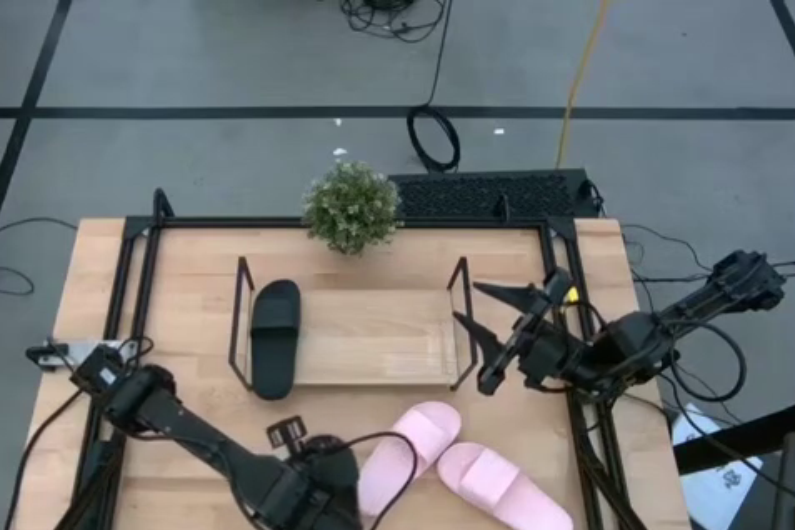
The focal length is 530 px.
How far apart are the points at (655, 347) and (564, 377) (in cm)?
11.2
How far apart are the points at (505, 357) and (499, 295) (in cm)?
8.4
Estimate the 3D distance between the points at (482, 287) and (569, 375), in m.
0.150
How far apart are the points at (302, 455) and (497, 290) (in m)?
0.372
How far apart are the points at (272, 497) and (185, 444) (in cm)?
12.1
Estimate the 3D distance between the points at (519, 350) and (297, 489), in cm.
31.7
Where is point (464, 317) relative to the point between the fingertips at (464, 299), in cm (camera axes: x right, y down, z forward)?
0.0, 2.3, 0.2
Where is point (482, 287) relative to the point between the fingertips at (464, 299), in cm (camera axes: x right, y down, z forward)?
1.9, -1.4, -1.5
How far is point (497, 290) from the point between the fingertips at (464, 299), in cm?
4.2
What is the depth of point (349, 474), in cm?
73.5
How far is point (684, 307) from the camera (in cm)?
69.0
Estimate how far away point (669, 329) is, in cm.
60.1
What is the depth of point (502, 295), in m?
0.647
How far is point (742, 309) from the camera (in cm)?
75.4
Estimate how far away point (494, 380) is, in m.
0.660
